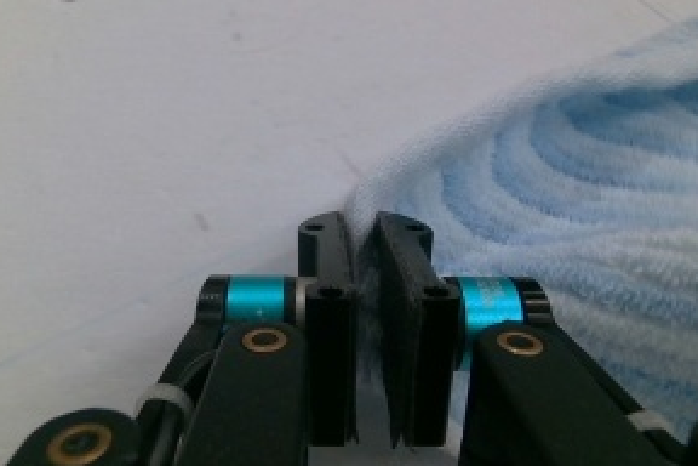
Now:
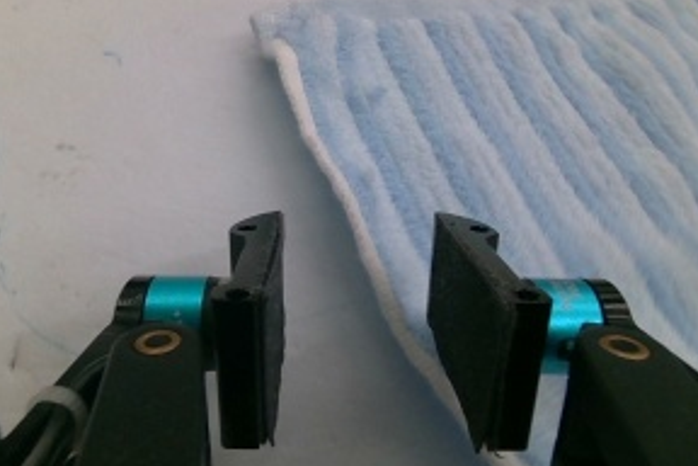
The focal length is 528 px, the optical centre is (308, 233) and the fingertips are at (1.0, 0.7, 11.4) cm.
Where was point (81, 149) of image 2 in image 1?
out of view
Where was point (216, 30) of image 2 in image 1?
[16, 44]
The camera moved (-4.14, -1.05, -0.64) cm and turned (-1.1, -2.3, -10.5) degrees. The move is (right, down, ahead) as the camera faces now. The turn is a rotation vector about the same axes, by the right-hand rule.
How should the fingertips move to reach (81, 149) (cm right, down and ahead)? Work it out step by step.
In image 1: out of view, so can't triangulate
Estimated depth ≈ 13.6 cm
Right of the camera = (x - centre x) · depth / focal length = (81 - 308) · 13.6 / 528 = -5.8 cm
Down from the camera = (y - centre y) · depth / focal length = (149 - 233) · 13.6 / 528 = -2.2 cm
Offset = (right, down, depth) - fingertips = (-5.8, -2.2, 13.6) - (1.0, 0.7, 11.4) = (-6.8, -2.9, 2.2) cm
Is that point where the fingertips would close? no
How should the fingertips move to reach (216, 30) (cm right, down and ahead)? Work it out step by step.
In image 1: (16, 44)
Lens distortion: small
With the camera's turn undone = (16, 44) rotated by (1.1, 2.3, 10.5) degrees = (80, -11)
Parallax in x = 80 - 216 = -136 px
Pixels from centre = 80 - 308 = -228 px
Depth = (focal length · move right - pixels from centre · move ahead) / parallax = (528 · (-4.14) - (-228) · (-0.64)) / (-136) = (-2185.92 - 145.92) / (-136) = -2331.84 / (-136) = 17.1 cm
Right of the camera = (x - centre x) · depth / focal length = (216 - 308) · 17.1 / 528 = -3.0 cm
Down from the camera = (y - centre y) · depth / focal length = (30 - 233) · 17.1 / 528 = -6.6 cm
Offset = (right, down, depth) - fingertips = (-3.0, -6.6, 17.1) - (1.0, 0.7, 11.4) = (-4.0, -7.3, 5.7) cm
Is that point where the fingertips would close? no
